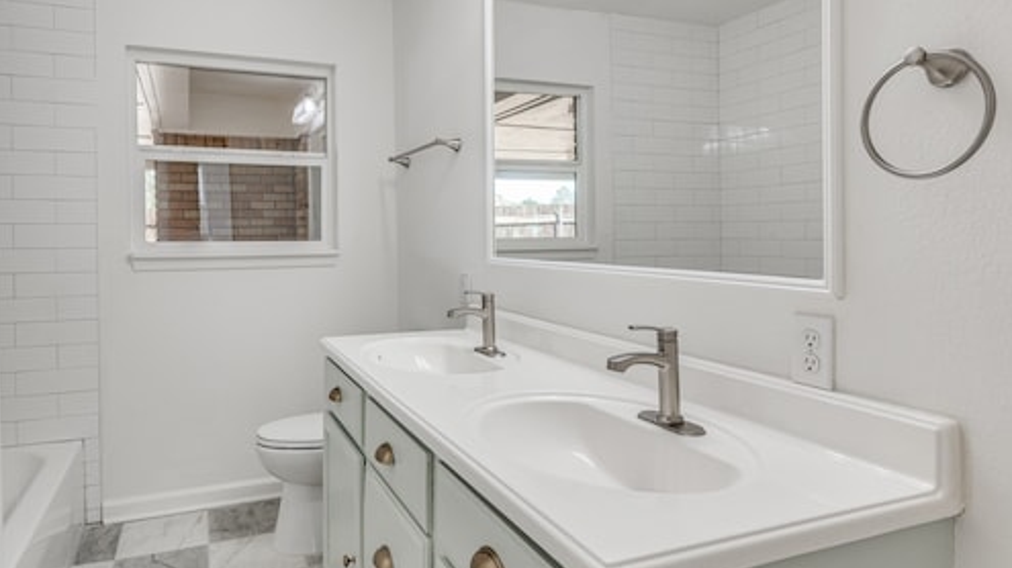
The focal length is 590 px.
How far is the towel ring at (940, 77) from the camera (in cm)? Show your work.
Endpoints: (859, 114), (996, 114)
Real span ≈ 18.0 cm
Apparent span = 996 - 859 = 137 px
Distance = focal length × real span / apparent span = 590 × 18.0 / 137 = 77.5 cm
